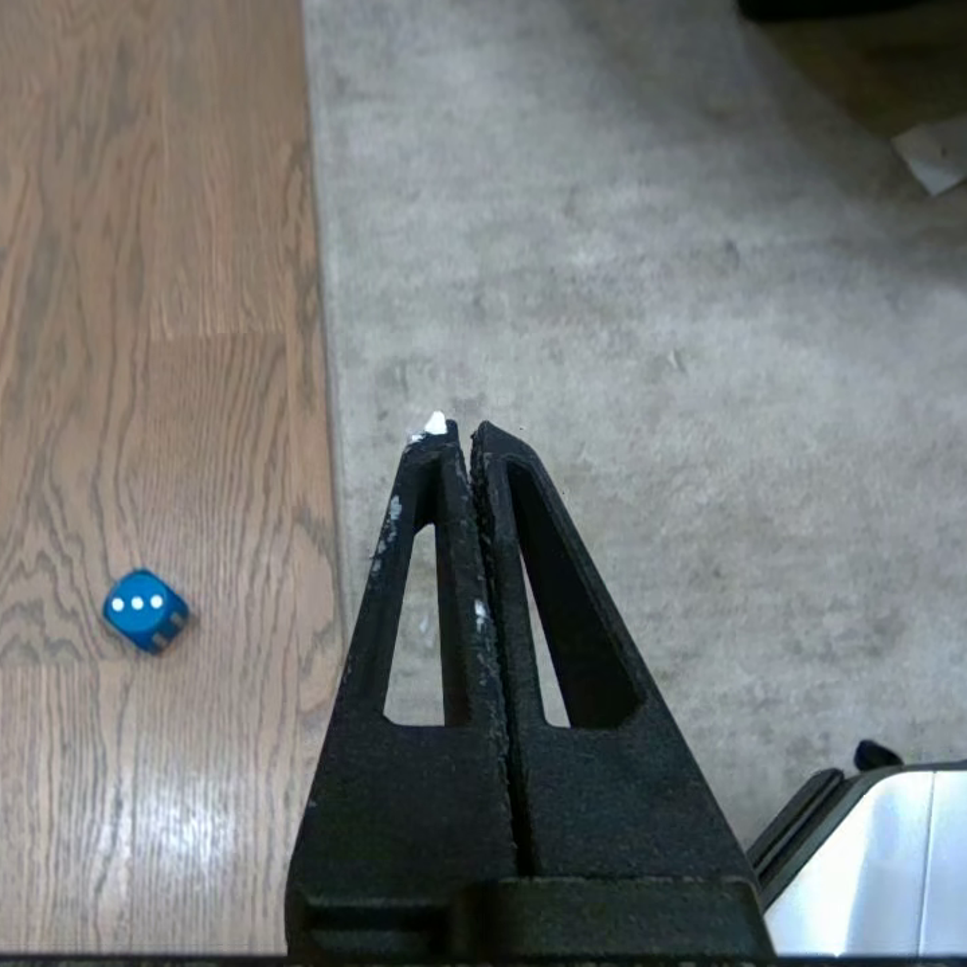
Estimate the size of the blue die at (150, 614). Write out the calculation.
True size ≈ 5.9 cm
Endpoints: (115, 587), (176, 634)
Size in the image = sqrt((176 - 115)^2 + (634 - 587)^2) = 77 px
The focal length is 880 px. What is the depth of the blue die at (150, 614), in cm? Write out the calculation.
Depth = focal length * true size / size in the image = 880 * 5.9 / 77 = 67.4 cm
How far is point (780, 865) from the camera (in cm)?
41.4
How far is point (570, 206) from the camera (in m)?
0.857
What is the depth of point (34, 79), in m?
0.946
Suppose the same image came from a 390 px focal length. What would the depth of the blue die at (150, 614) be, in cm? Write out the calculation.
Depth = focal length * true size / size in the image = 390 * 5.9 / 77 = 29.9 cm
